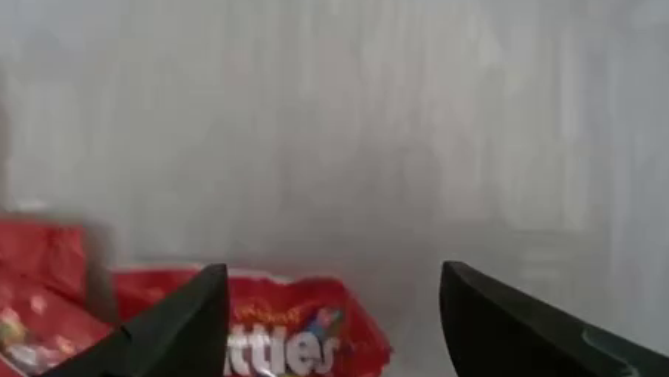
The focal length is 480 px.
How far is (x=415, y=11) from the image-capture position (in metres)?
0.137

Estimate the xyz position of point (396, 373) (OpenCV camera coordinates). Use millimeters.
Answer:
(18, 53, 136)

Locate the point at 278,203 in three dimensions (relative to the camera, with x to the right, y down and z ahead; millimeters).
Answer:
(-17, 4, 141)

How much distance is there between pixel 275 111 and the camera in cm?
14.1

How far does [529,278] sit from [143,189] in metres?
0.115

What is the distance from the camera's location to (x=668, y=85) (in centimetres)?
13.1

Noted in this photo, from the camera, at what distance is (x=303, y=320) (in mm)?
125

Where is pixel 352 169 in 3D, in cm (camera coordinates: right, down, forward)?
(0.5, -0.5, 13.8)

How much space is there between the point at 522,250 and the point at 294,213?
0.064 meters

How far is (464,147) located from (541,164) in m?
0.020

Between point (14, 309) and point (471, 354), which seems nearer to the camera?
point (471, 354)

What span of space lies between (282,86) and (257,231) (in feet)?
0.142

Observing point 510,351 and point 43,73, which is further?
point 43,73

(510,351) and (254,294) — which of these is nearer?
(510,351)

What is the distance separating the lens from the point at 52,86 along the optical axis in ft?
0.485

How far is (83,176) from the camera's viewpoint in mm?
147

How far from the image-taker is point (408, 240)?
0.136m

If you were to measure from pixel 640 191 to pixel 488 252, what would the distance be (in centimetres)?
4.1

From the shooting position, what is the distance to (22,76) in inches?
5.86

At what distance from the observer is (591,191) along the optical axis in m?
0.132

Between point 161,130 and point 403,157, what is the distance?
73mm
